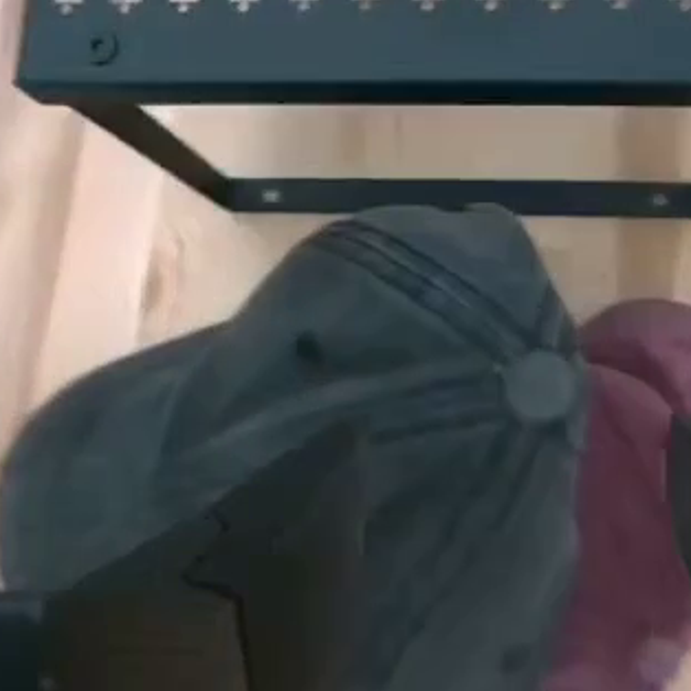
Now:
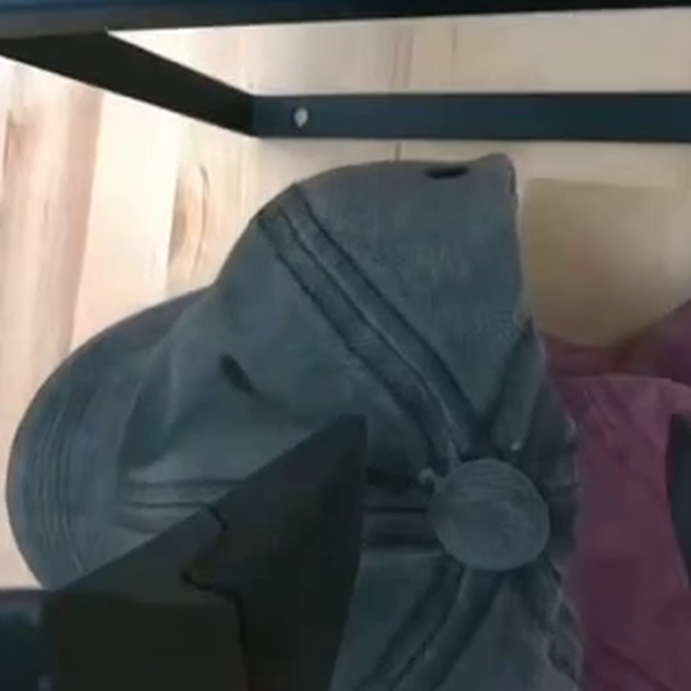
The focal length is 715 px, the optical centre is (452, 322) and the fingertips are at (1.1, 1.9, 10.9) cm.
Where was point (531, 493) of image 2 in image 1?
[566, 368]
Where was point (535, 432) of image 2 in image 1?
[563, 339]
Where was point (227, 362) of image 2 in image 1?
[303, 337]
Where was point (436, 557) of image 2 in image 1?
[501, 424]
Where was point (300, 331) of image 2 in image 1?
[374, 303]
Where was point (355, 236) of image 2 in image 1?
[419, 239]
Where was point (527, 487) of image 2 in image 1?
[563, 365]
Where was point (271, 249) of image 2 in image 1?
[338, 256]
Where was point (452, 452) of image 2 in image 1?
[510, 352]
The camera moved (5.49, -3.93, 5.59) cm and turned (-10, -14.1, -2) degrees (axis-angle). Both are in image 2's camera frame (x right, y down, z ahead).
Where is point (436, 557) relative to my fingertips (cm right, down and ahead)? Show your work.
Same point in image 1: (501, 424)
Lens distortion: small
With the camera's turn undone = (501, 424) rotated by (10, 14.1, 2) degrees = (682, 305)
Disparity in y = 305 - 557 = -252 px
Pixels from centre = 305 - 322 = -17 px
Depth = (focal length * move down - pixels from centre * move ahead) / disparity = (715 * (-3.93) - (-17) * 5.59) / (-252) = (-2809.95 - (-95.03)) / (-252) = -2714.92 / (-252) = 10.8 cm
Right of the camera = (x - centre x) * depth / focal length = (436 - 452) * 10.8 / 715 = -0.2 cm
Down from the camera = (y - centre y) * depth / focal length = (557 - 322) * 10.8 / 715 = 3.5 cm
From the fingertips = (right, down, depth) - fingertips = (-0.2, 3.5, 10.8) - (1.1, 1.9, 10.9) = (-1.3, 1.6, -0.1) cm
Would closing now pinch that exact spot? maybe
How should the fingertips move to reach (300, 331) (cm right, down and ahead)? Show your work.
Same point in image 1: (374, 303)
Lens distortion: small
With the camera's turn undone = (374, 303) rotated by (10, 14.1, 2) degrees = (554, 176)
Disparity in x = 554 - 300 = 254 px
Pixels from centre = 554 - 452 = 102 px
Depth = (focal length * move right - pixels from centre * move ahead) / disparity = (715 * 5.49 - 102 * 5.59) / 254 = (3925.35 - 570.18) / 254 = 3355.17 / 254 = 13.2 cm
Right of the camera = (x - centre x) * depth / focal length = (300 - 452) * 13.2 / 715 = -2.8 cm
Down from the camera = (y - centre y) * depth / focal length = (331 - 322) * 13.2 / 715 = 0.2 cm
From the fingertips = (right, down, depth) - fingertips = (-2.8, 0.2, 13.2) - (1.1, 1.9, 10.9) = (-3.9, -1.7, 2.3) cm
Would closing now pinch that exact spot? no
